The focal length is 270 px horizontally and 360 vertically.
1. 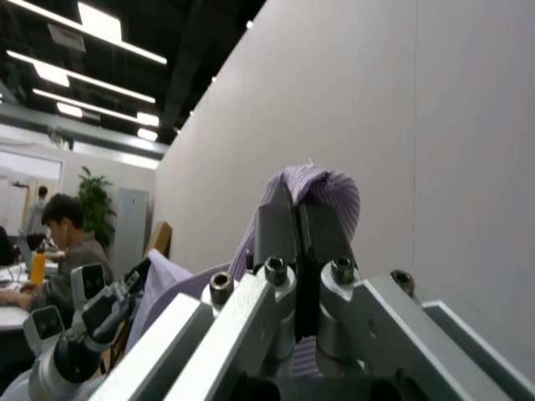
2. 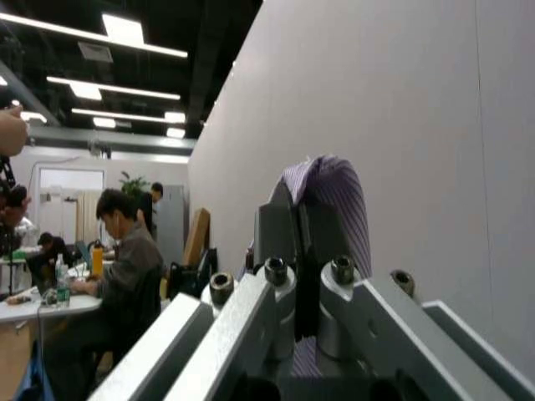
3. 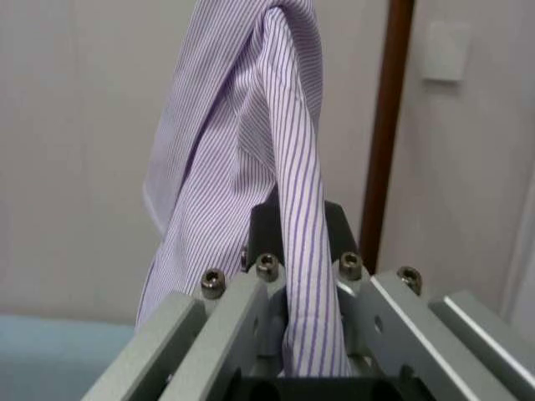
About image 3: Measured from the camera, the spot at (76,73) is 612 millimetres away.
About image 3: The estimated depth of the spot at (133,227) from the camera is 673 millimetres.
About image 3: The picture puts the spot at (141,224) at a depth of 671 millimetres.
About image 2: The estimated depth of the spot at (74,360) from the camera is 1758 millimetres.
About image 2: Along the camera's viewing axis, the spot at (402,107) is 734 millimetres out.
